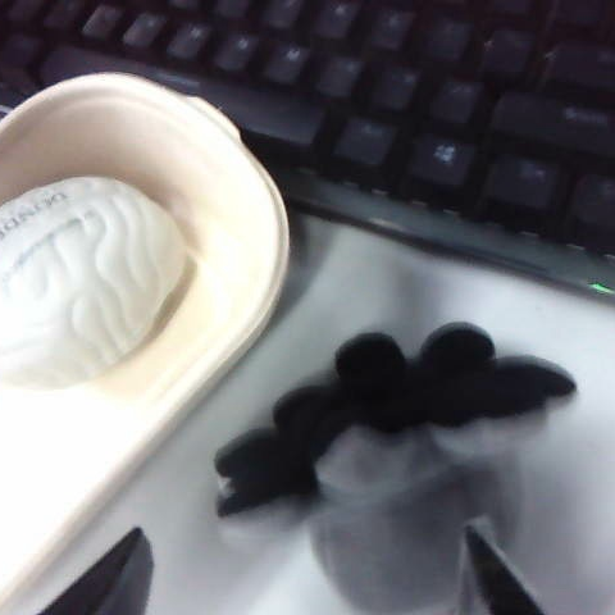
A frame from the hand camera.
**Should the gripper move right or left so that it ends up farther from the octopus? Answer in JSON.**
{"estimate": "left"}

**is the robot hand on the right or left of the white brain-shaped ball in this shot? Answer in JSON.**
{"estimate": "right"}

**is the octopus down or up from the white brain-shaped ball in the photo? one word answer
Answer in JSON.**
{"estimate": "down"}

